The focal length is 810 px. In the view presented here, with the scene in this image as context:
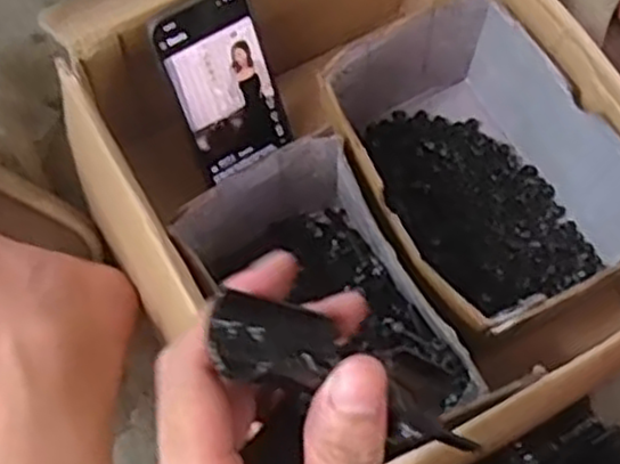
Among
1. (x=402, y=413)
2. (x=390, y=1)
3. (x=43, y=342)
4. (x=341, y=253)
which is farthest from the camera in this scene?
(x=390, y=1)

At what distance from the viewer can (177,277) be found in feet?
1.460

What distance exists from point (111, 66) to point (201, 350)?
0.332 meters

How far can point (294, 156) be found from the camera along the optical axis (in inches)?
20.56

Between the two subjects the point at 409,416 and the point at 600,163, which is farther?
the point at 600,163

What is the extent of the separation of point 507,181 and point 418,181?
0.068m

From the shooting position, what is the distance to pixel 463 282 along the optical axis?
569 millimetres

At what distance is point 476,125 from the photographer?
2.047 ft

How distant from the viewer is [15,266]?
46.4 cm

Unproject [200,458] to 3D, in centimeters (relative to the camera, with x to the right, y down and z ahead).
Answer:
(-3.0, 6.2, 22.0)

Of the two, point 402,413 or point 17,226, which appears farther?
point 17,226

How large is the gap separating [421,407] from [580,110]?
307 millimetres

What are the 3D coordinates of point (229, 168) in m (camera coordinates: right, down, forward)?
(-0.058, -0.046, 0.586)

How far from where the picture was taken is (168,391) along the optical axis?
22.9cm

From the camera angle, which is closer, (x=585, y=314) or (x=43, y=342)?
(x=43, y=342)

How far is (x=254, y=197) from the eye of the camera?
523mm

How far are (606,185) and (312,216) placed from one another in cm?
20.3

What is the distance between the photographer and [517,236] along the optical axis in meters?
0.588

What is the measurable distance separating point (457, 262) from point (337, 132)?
0.433 ft

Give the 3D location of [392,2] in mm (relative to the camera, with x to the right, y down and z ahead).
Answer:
(66, -184, 656)

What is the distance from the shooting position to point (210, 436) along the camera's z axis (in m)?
0.224

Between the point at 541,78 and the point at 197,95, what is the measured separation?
0.752 feet

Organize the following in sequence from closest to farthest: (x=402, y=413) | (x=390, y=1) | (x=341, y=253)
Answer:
(x=402, y=413), (x=341, y=253), (x=390, y=1)
